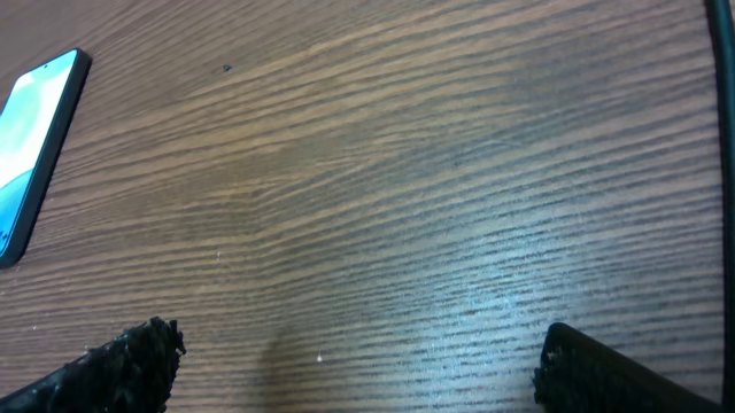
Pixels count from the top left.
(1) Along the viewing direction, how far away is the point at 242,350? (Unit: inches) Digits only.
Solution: 5.3
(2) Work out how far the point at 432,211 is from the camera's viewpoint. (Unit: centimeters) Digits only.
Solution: 12.6
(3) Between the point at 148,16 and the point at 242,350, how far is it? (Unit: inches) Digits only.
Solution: 9.9
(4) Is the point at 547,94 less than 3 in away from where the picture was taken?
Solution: No.
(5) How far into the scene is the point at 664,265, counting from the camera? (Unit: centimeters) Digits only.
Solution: 9.6
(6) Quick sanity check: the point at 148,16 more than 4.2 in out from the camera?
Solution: Yes.
